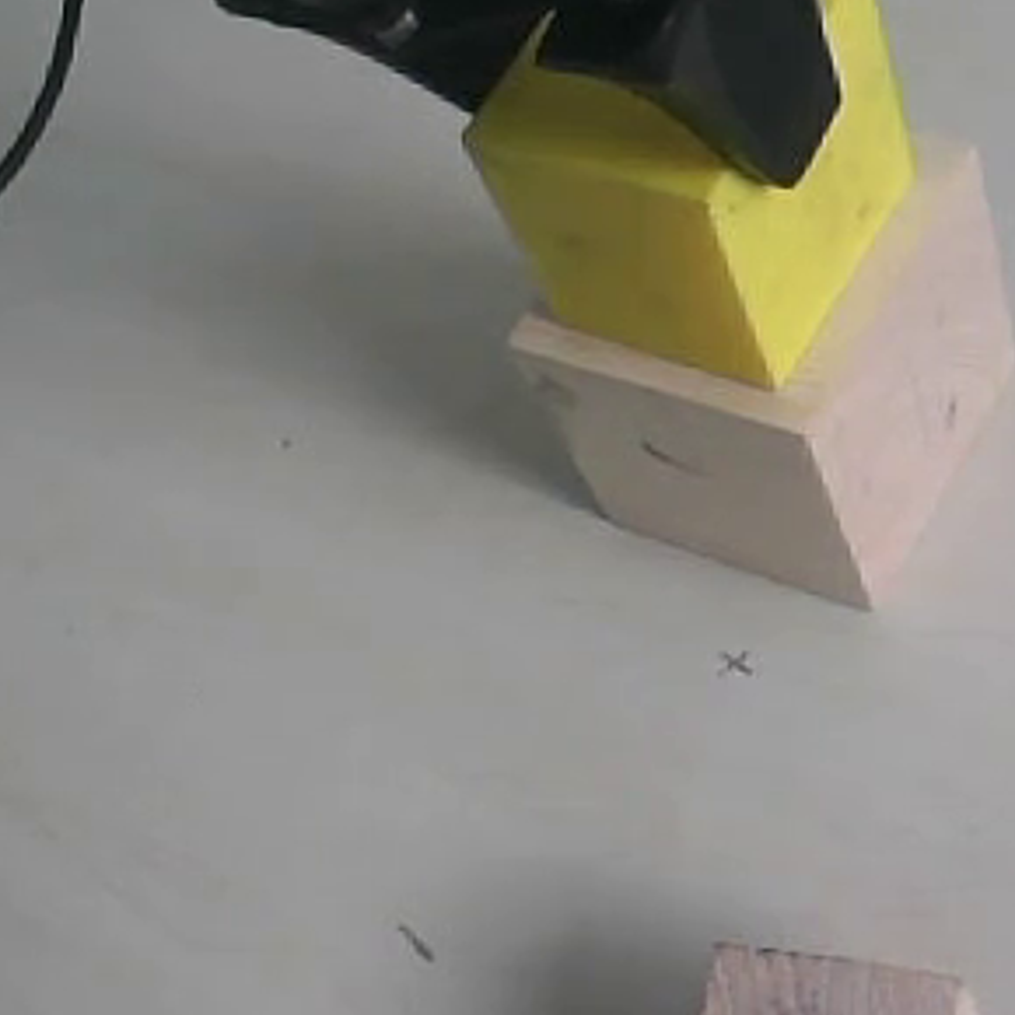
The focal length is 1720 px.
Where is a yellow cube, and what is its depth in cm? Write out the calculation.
Pixel: (698, 264)
Endpoints: (526, 251), (906, 144)
Size in the image = sqrt((906 - 526)^2 + (251 - 144)^2) = 395 px
True size ≈ 8.2 cm
Distance from the camera = focal length * true size / size in the image = 1720 * 8.2 / 395 = 35.7 cm
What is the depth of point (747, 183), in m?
0.322
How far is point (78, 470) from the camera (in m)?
0.559
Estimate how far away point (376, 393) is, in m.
0.526
